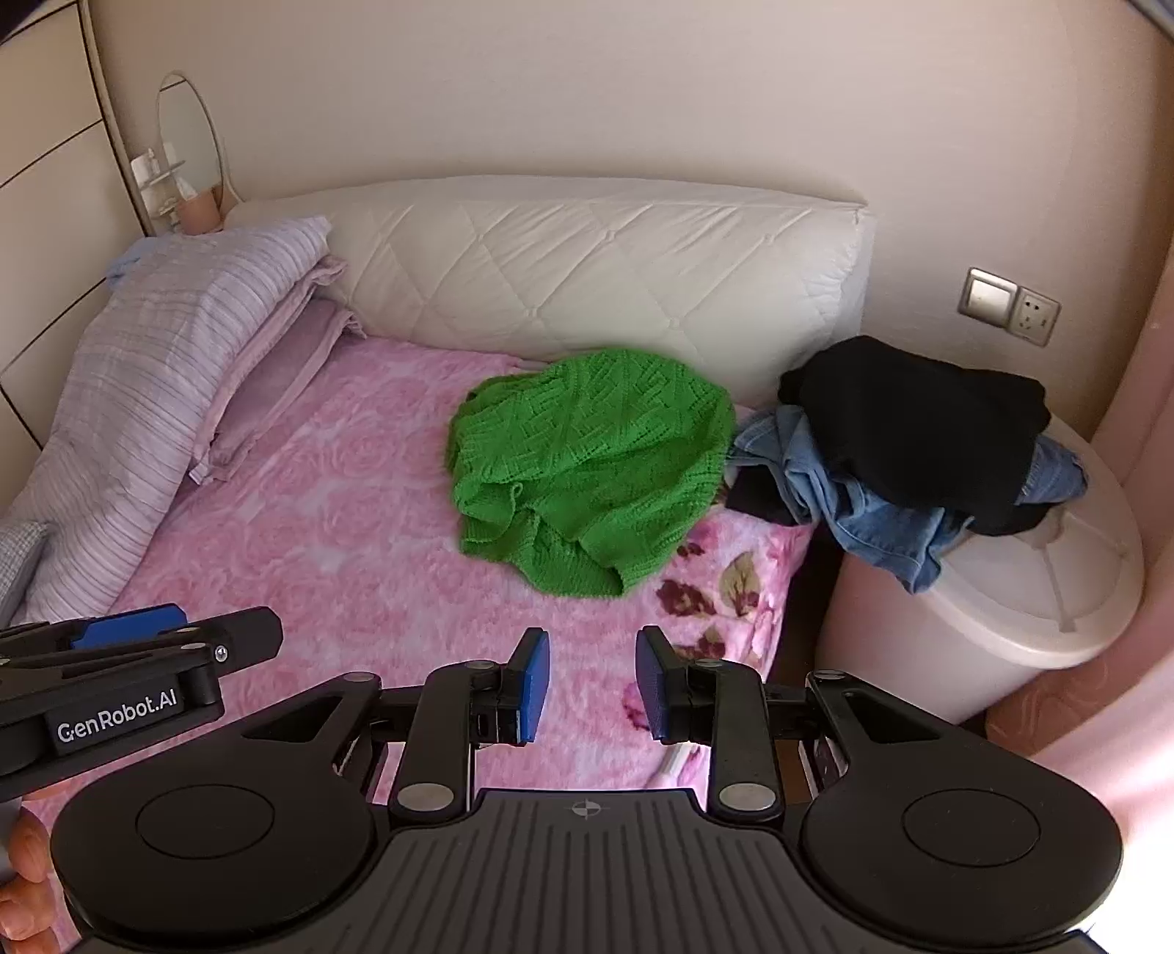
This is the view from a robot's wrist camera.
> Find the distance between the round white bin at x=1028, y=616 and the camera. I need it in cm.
46.8
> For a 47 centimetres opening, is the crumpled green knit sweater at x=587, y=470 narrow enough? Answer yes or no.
Yes
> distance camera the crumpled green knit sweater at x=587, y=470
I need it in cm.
67.2
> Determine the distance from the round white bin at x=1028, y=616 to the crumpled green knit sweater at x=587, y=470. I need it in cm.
56.7
